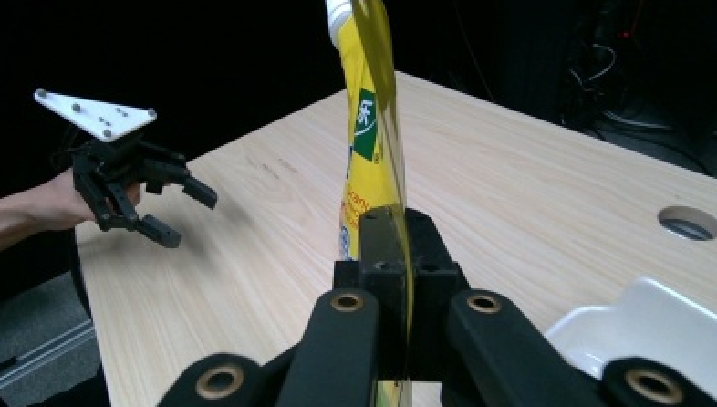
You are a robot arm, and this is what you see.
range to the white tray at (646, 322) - 25 cm
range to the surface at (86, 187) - 37 cm
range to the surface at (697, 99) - 130 cm
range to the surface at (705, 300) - 32 cm
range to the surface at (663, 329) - 25 cm
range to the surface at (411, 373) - 8 cm
